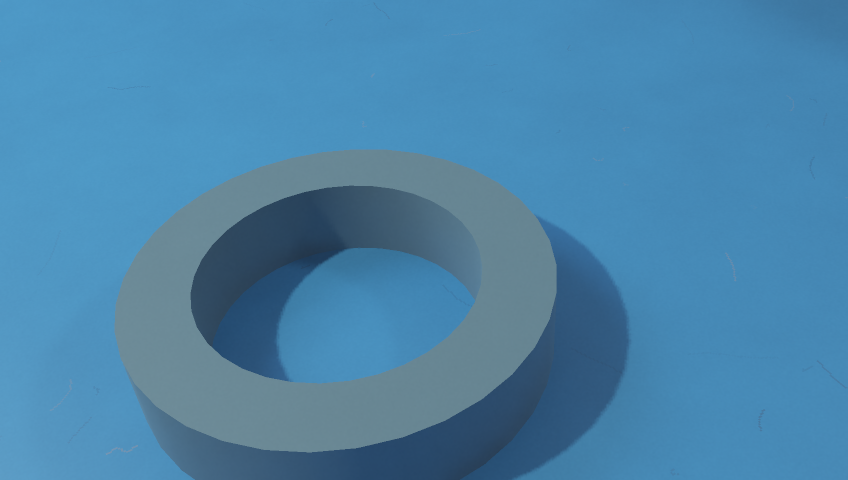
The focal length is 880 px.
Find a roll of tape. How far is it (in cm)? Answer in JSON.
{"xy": [361, 418], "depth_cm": 19.2}
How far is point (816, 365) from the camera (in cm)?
22.7
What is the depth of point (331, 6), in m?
0.410
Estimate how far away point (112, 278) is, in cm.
27.0
